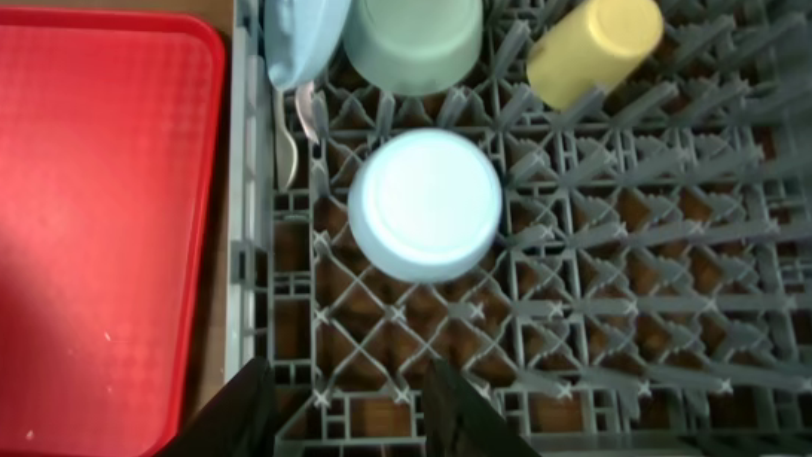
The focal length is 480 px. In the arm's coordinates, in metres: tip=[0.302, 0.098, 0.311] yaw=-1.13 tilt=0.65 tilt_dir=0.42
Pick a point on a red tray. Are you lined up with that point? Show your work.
Red tray: pixel (49, 161)
Spot straight below the gripper: (345, 329)
Gap right in the picture: about -0.274 m
Gap up in the picture: about 0.147 m
Picture right, in the arm's axes = (cos(yaw), sin(yaw)) = (cos(-1.13), sin(-1.13)) = (0.427, -0.904)
Picture up, in the arm's axes = (-sin(yaw), cos(yaw)) = (0.904, 0.427)
Move = gap right * picture right + gap up * picture up = -0.274 * (0.427, -0.904) + 0.147 * (0.904, 0.427) = (0.016, 0.310) m
New position = tip + move = (0.302, 0.098) + (0.016, 0.310) = (0.318, 0.408) m
Distance to move = sqrt(0.016^2 + 0.310^2) = 0.310 m
Lined up (within 0.02 m)? 0.310 >= 0.02, so no
